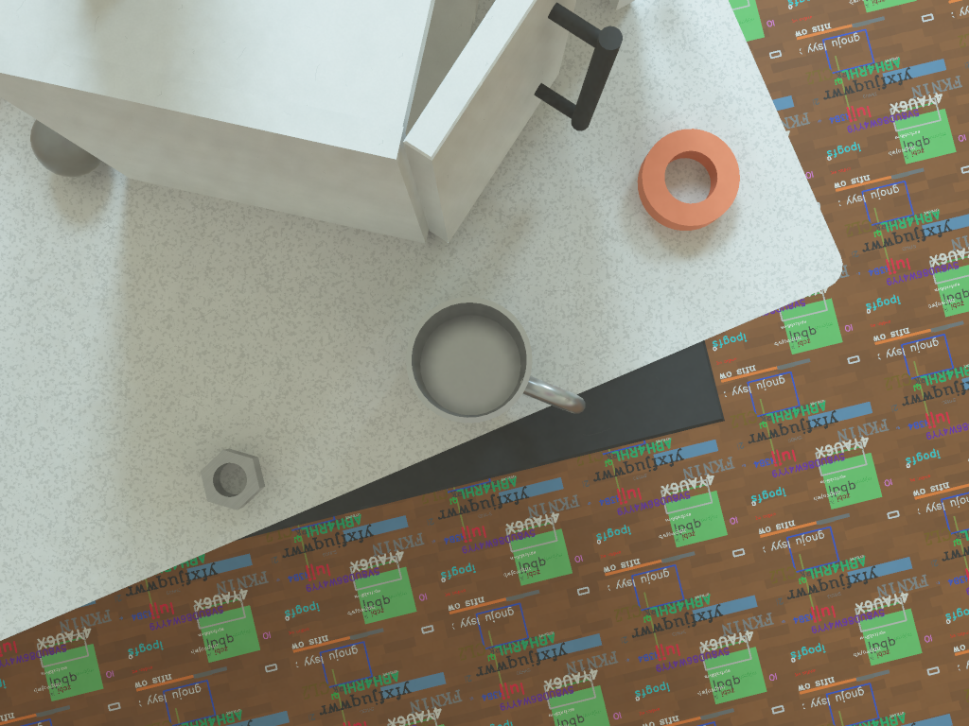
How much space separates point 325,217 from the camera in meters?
0.641

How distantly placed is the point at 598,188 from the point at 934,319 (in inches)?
33.82

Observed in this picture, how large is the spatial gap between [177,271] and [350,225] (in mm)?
111

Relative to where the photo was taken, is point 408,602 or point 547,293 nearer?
point 547,293

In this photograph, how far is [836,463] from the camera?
52.97 inches

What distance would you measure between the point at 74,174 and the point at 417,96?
210 mm

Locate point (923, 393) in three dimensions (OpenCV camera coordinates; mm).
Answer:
(558, 39, 1349)

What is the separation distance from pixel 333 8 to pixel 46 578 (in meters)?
0.408

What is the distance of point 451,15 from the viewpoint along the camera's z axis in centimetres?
64.7

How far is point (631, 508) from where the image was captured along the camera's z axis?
134.2 cm

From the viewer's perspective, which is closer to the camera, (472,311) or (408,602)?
(472,311)

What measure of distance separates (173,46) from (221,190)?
0.645 feet

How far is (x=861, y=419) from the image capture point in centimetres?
134.7

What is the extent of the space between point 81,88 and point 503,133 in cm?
23.5

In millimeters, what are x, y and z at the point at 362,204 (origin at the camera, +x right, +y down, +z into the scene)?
(-64, -83, 559)

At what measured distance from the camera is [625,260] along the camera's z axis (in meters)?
0.656

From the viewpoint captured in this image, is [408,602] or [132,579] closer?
[132,579]

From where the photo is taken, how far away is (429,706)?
1333mm

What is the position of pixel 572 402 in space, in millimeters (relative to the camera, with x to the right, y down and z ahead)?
(49, 22, 582)

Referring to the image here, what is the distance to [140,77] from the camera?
0.427 metres

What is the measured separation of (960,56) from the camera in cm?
136.4
